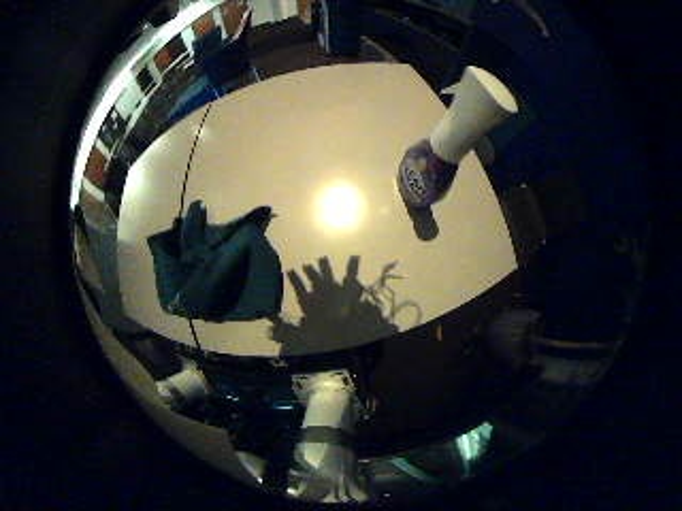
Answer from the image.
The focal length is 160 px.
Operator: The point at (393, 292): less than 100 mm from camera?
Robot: No.
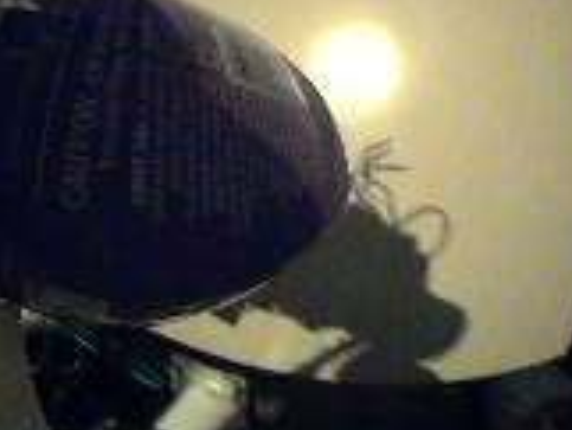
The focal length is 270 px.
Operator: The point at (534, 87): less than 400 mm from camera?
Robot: Yes.
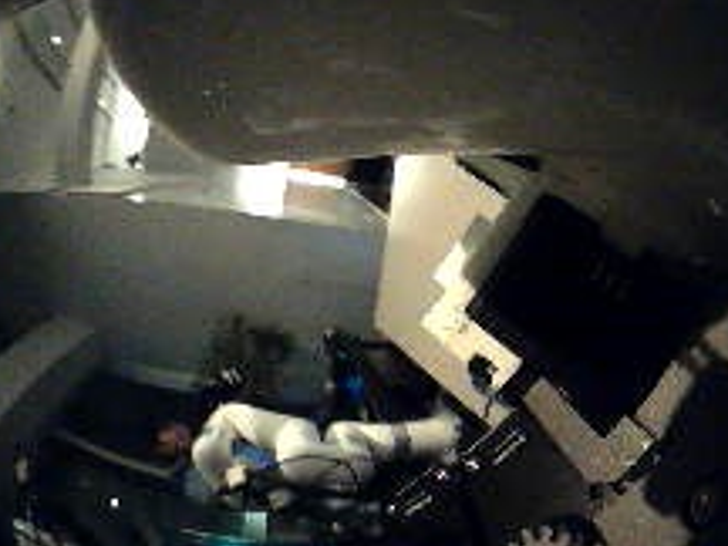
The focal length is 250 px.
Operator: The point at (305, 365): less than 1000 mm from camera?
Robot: No.
